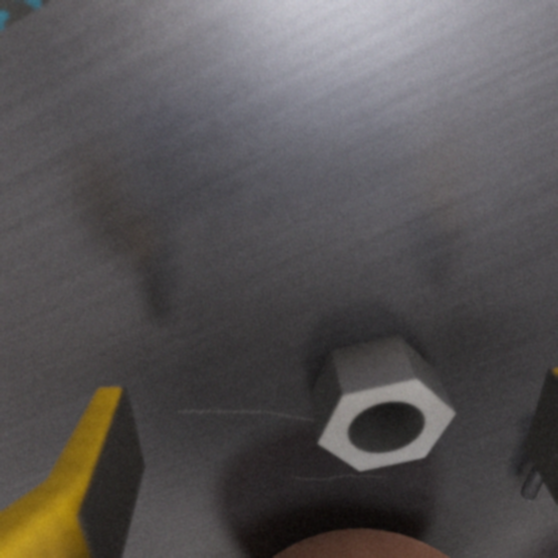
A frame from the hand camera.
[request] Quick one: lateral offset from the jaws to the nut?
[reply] Right by 0.015 metres
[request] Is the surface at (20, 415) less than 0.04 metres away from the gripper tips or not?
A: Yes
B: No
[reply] B: No
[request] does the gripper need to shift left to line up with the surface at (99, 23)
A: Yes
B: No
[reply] A: Yes
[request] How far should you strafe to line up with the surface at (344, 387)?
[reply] Right by 0.003 metres
